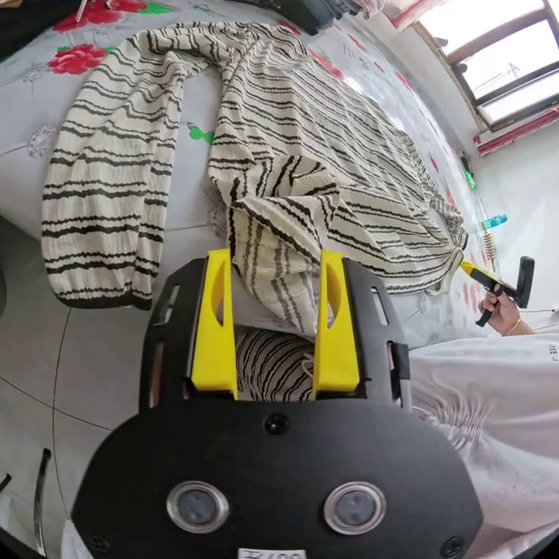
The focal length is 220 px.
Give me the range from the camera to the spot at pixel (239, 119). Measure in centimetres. 22.7
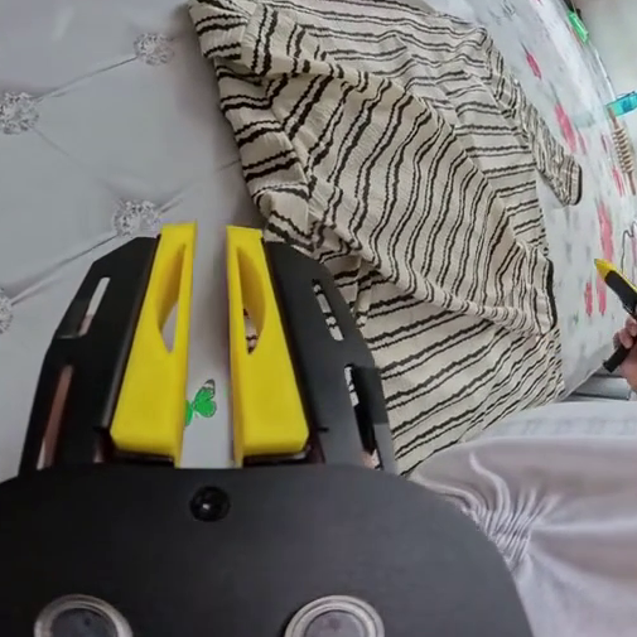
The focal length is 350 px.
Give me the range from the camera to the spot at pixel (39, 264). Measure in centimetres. 19.2
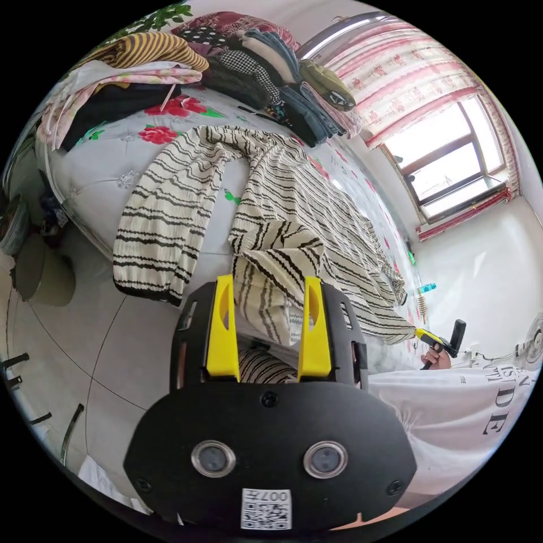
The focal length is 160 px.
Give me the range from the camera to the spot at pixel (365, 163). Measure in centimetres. 159.2
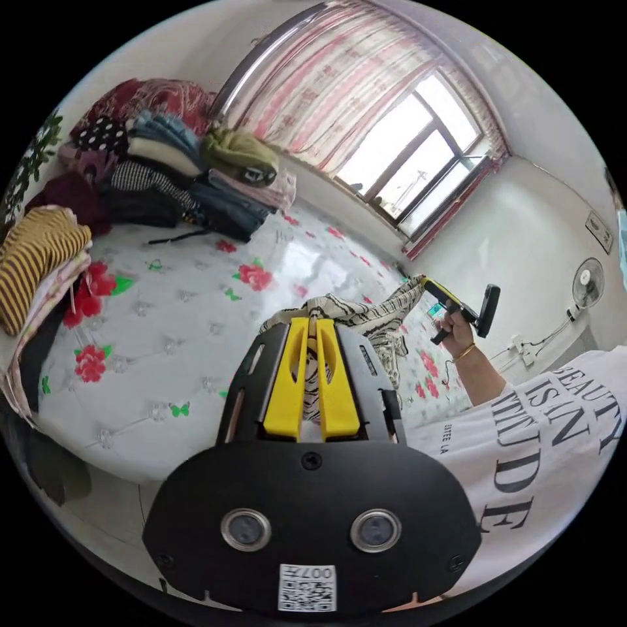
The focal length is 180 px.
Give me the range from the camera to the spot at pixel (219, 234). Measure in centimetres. 71.5
